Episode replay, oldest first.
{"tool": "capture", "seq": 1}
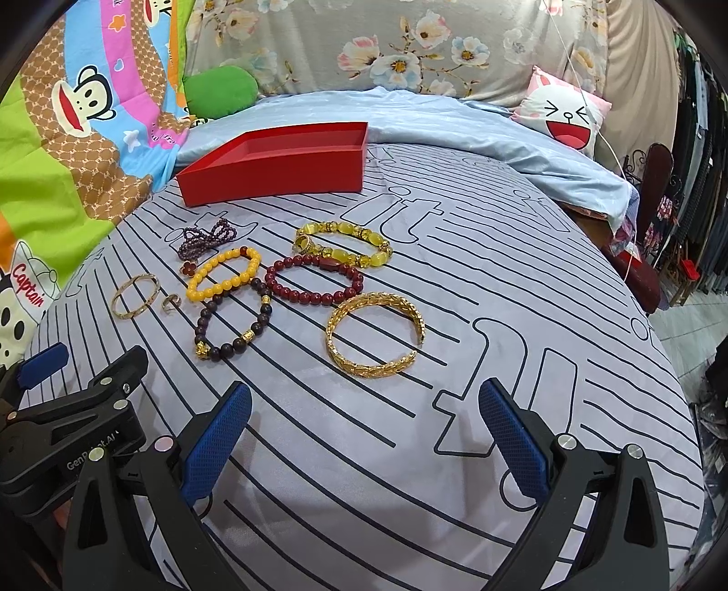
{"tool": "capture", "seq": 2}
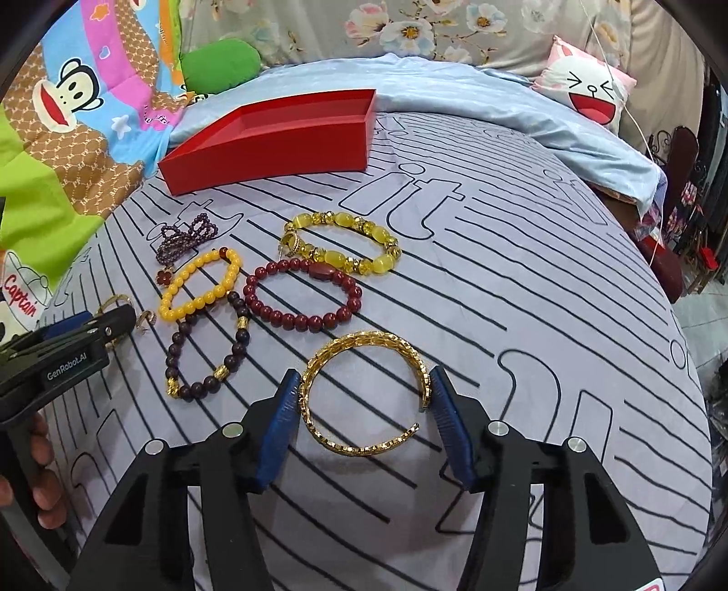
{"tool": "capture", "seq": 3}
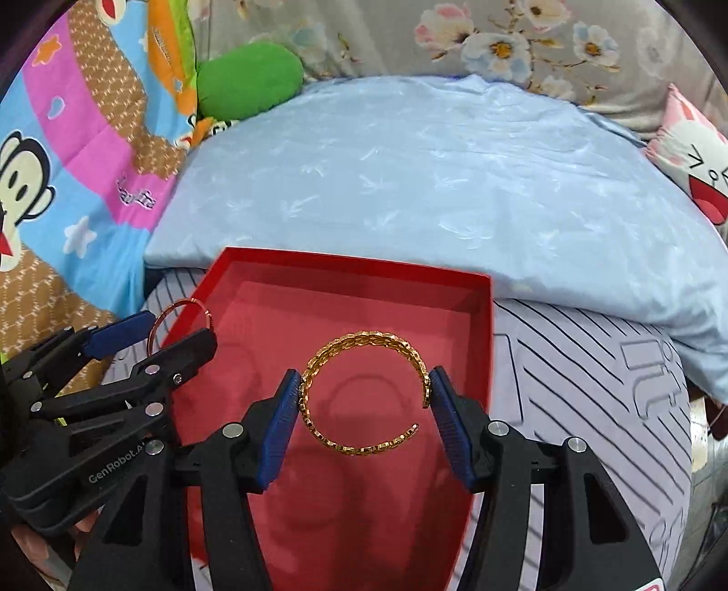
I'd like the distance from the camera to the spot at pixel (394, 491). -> 155 mm.
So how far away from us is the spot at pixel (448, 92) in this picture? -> 559 mm.
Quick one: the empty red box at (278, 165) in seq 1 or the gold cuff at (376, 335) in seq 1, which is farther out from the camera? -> The empty red box.
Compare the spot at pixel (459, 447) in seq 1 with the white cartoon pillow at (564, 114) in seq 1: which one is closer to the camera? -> The spot at pixel (459, 447) in seq 1.
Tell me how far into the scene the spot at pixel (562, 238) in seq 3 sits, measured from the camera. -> 229 mm.
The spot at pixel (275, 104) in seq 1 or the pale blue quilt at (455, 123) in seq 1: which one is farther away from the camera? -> The spot at pixel (275, 104) in seq 1.
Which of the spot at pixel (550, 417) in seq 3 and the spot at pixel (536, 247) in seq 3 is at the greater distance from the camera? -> The spot at pixel (536, 247) in seq 3.
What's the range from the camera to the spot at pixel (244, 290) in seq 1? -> 197 mm.
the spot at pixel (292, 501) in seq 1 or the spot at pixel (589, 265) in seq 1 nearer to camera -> The spot at pixel (292, 501) in seq 1.
